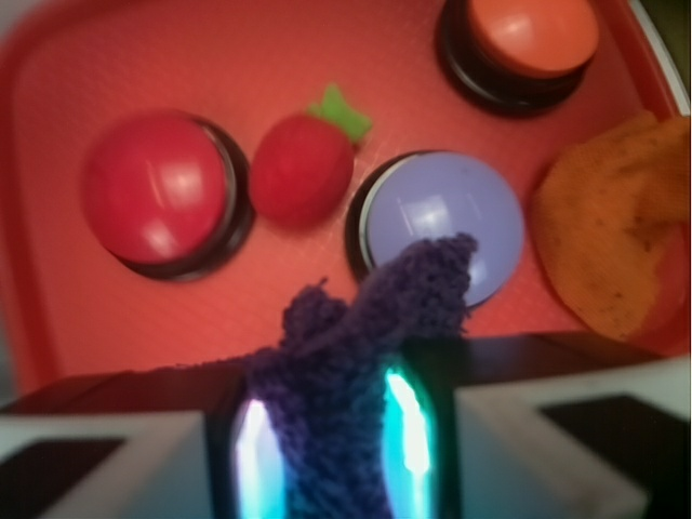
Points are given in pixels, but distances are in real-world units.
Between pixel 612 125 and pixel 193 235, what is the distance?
25.2cm

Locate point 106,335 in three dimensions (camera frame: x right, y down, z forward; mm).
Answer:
(-127, 41, 198)

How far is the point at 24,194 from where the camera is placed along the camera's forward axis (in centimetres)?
20.1

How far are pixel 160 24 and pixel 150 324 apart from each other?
7.09 inches

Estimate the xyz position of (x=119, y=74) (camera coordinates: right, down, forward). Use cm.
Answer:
(-12.6, -11.5, 20.3)

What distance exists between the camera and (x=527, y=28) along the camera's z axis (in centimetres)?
16.8

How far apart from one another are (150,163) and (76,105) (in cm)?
9.3

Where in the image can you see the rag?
[357, 357]

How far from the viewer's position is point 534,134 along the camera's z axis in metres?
0.203

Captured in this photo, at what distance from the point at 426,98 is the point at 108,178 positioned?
17.4 centimetres

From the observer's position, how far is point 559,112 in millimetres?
203

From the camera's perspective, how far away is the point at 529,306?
0.652 feet

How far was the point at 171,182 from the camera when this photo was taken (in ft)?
0.542

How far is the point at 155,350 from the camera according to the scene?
197 millimetres

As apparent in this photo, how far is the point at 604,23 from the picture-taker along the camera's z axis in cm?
20.5
